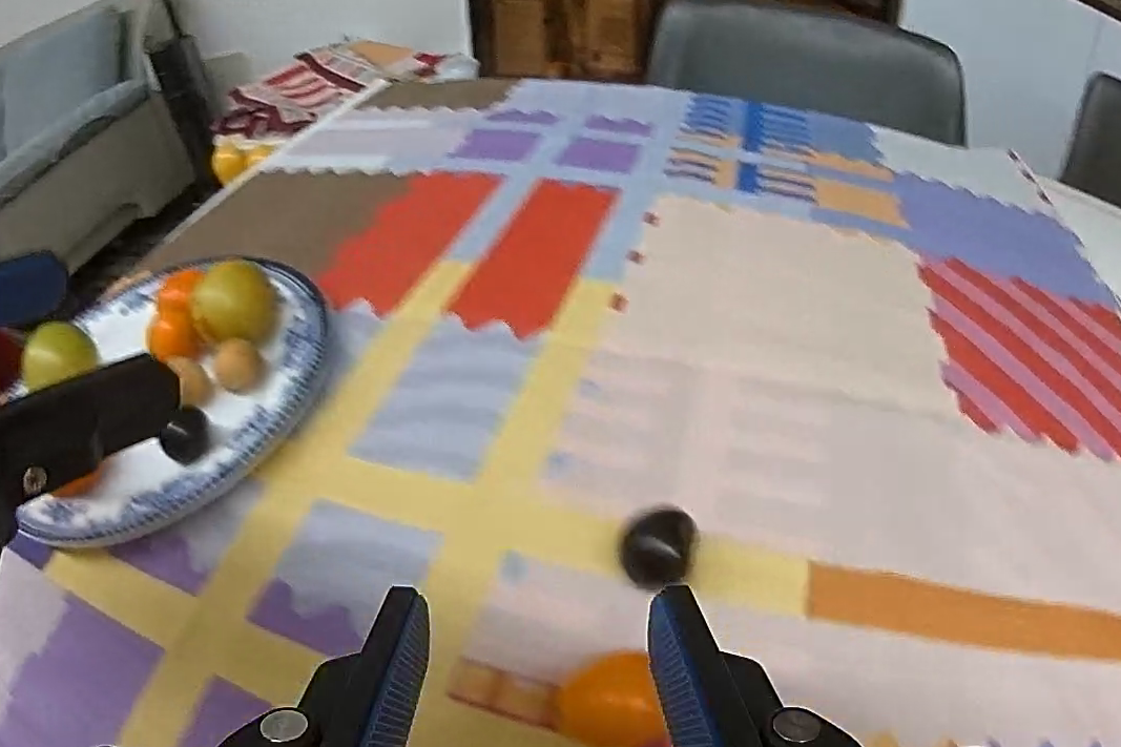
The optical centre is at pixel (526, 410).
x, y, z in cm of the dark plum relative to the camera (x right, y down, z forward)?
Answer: (4.1, 3.8, 21.4)
